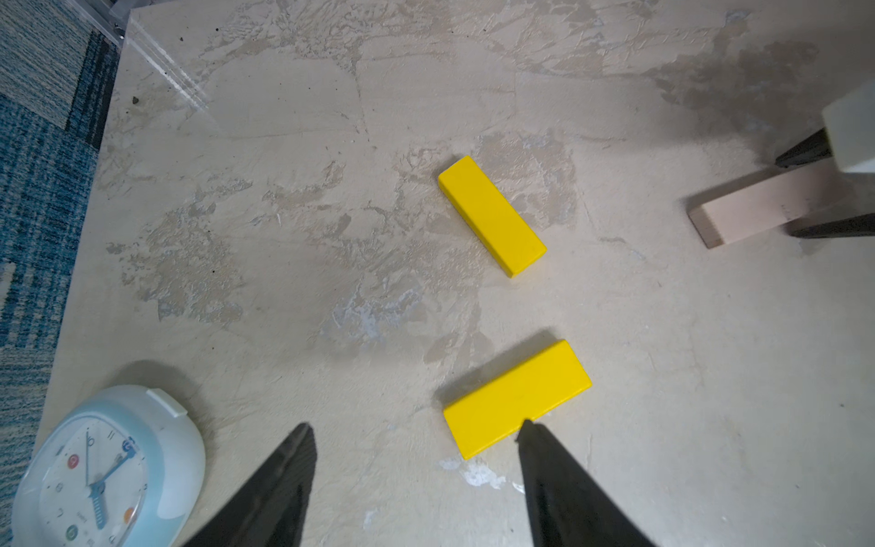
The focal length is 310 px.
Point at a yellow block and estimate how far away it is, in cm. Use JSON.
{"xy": [545, 380], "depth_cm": 19.3}
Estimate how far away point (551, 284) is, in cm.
22.3
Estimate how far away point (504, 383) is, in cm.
19.5
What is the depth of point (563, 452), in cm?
7.9
